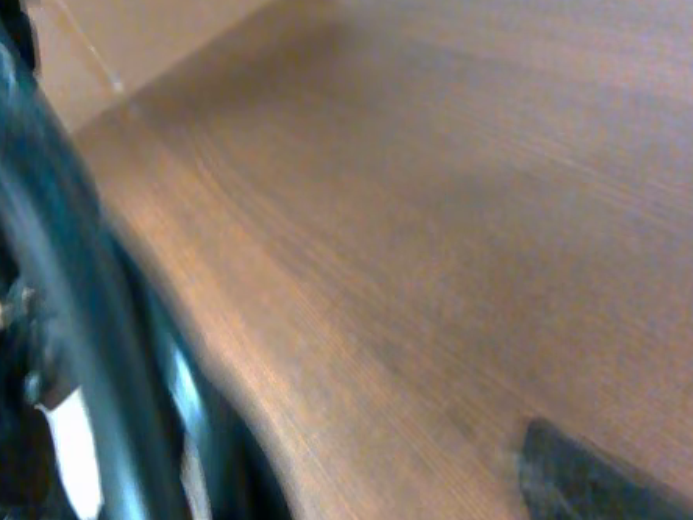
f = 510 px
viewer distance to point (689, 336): 26 centimeters
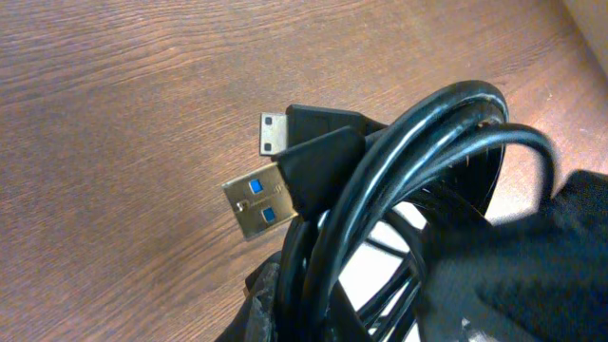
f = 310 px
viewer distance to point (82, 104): 22 centimeters
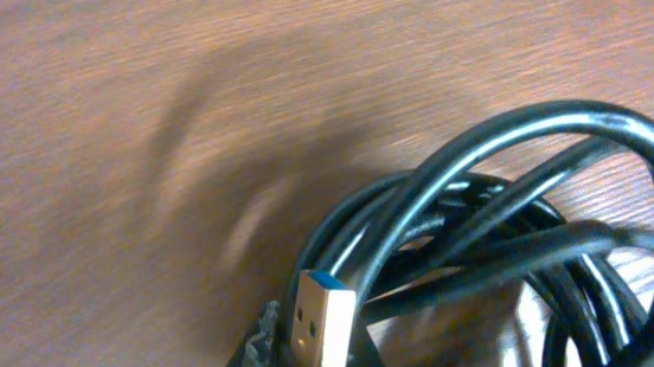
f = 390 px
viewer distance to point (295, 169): 12 centimeters
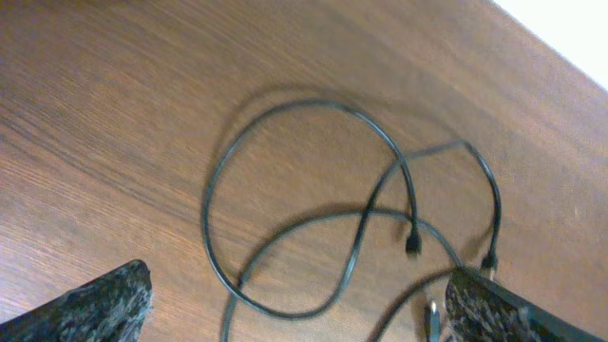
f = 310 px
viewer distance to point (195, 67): 29 centimeters
